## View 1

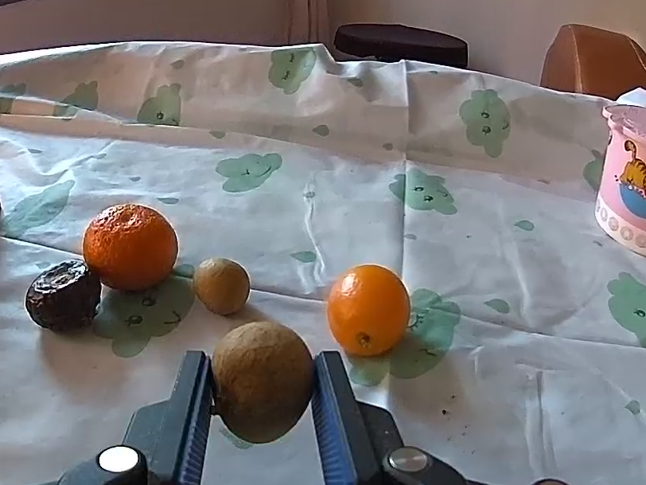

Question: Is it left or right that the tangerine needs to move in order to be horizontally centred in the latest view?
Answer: right

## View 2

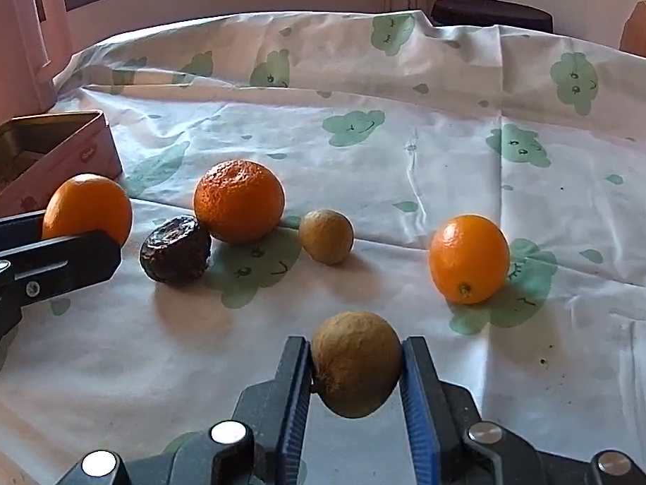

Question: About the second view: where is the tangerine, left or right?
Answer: left

